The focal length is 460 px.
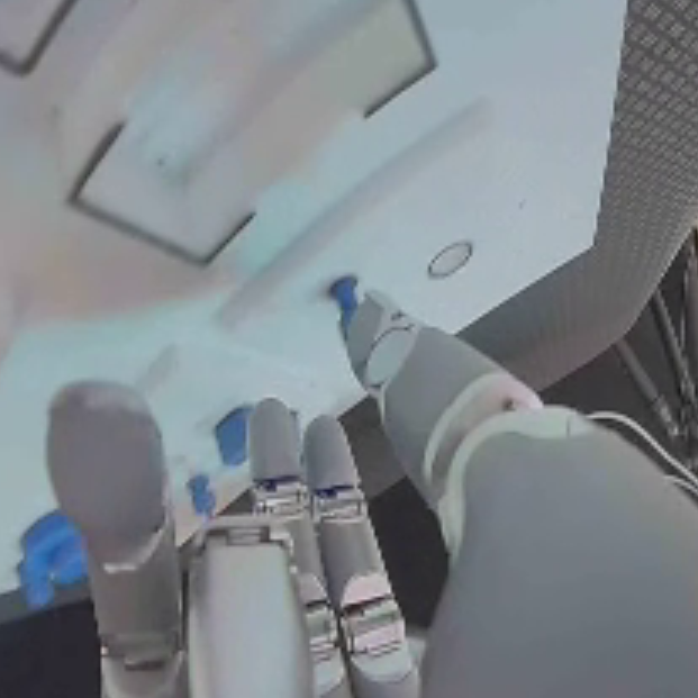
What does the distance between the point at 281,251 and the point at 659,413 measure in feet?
2.212

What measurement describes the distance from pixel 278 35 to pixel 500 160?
106 mm

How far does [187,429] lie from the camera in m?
0.216

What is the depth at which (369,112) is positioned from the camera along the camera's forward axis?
100 millimetres

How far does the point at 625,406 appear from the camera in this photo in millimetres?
645

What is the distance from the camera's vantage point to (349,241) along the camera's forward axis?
0.530 feet

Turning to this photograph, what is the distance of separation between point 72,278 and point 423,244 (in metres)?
0.124

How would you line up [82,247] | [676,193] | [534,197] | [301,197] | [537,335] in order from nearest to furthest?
[82,247], [301,197], [534,197], [676,193], [537,335]

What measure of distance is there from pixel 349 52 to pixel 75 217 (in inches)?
2.67

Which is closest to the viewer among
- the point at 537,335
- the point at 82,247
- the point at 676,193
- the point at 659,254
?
the point at 82,247

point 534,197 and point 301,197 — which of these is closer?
point 301,197

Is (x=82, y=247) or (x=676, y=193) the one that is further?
(x=676, y=193)

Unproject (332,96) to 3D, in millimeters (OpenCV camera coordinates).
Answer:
(-5, -42, 94)

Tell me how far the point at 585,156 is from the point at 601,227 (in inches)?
3.44

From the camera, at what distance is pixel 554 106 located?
0.146m

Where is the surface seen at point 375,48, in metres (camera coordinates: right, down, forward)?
(0.003, -0.048, 0.088)

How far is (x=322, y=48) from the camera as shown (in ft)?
0.277

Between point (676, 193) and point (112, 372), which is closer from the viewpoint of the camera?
point (112, 372)

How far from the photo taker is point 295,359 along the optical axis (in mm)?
213

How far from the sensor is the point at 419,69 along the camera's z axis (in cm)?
9.4

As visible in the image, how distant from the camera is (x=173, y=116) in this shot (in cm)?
8.2

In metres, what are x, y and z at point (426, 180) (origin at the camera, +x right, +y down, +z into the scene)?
(0.024, -0.046, 0.153)

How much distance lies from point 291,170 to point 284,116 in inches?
1.20
